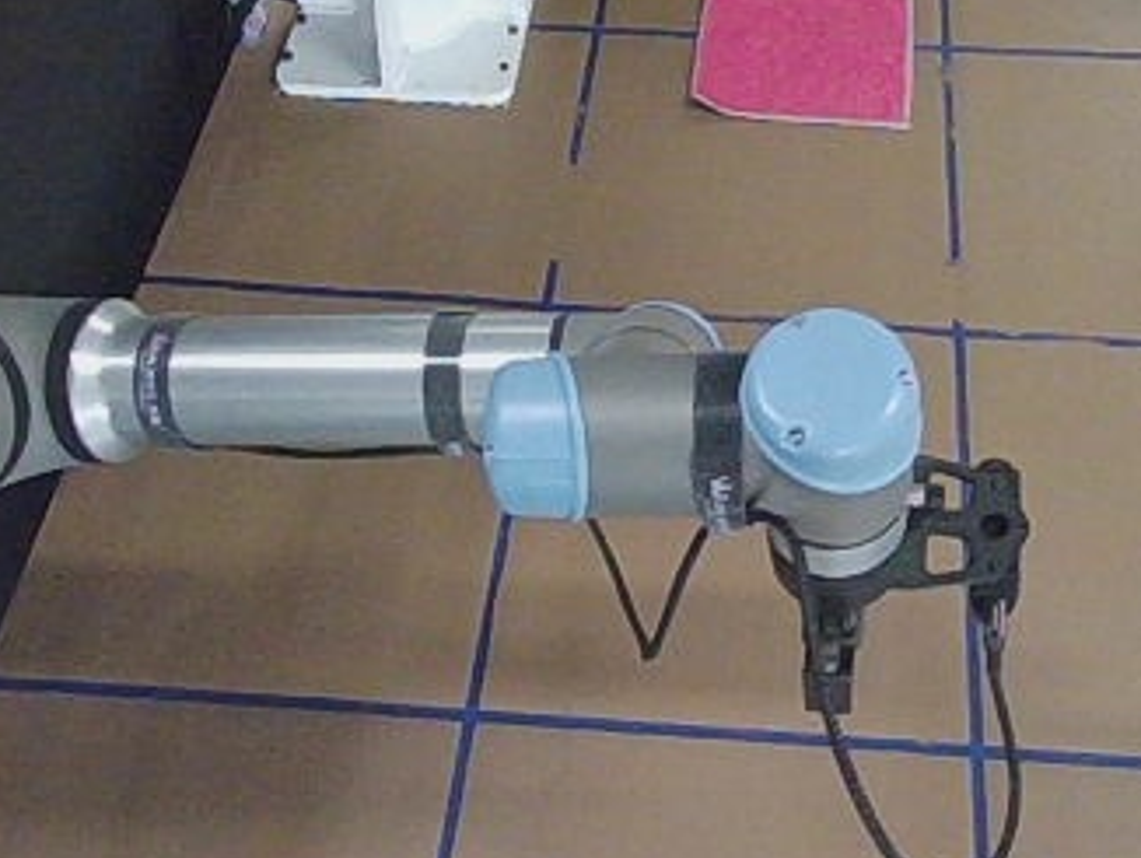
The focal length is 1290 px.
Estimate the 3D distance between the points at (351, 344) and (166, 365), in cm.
10.4
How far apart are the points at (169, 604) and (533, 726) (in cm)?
32.7
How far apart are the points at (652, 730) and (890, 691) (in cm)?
19.2
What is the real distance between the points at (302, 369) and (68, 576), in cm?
52.7
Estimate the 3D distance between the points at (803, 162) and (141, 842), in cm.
86.2
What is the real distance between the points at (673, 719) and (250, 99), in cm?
83.2
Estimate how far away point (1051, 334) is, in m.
1.23
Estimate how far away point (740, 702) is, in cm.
102.7
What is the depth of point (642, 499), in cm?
57.5
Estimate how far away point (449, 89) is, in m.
1.41
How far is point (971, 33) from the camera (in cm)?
147.0
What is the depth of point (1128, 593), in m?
1.08
